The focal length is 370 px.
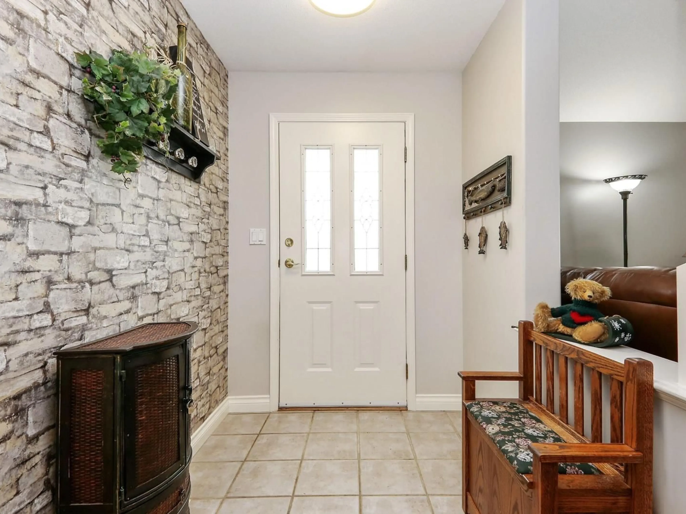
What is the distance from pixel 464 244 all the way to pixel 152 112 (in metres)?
2.12

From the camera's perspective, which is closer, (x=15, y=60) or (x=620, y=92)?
(x=15, y=60)

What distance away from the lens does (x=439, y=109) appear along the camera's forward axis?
277 centimetres

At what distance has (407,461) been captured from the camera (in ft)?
6.72

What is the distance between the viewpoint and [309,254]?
9.21ft

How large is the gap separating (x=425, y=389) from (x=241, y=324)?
4.87 ft

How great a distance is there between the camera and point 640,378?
97 cm

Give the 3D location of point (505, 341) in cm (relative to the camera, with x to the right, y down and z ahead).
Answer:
(90, 47, 198)

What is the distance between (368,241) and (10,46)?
213cm

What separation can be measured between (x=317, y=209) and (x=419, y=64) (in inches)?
51.4

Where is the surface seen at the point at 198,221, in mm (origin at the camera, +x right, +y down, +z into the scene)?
(-890, -223, 2302)

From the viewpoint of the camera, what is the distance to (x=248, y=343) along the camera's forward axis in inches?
111

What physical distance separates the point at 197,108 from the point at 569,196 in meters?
3.07

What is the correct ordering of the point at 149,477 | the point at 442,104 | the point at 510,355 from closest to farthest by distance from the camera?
the point at 149,477 < the point at 510,355 < the point at 442,104

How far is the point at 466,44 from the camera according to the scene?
2402 mm

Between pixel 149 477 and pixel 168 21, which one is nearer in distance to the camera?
pixel 149 477

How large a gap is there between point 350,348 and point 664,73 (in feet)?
10.4

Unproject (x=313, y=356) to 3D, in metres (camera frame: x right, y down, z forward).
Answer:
(-0.22, 0.76, 2.80)

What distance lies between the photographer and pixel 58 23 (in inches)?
47.8

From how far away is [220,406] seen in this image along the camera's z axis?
2.65 meters

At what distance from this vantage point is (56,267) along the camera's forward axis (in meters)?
1.22

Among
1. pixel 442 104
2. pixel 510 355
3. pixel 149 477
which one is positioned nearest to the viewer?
pixel 149 477
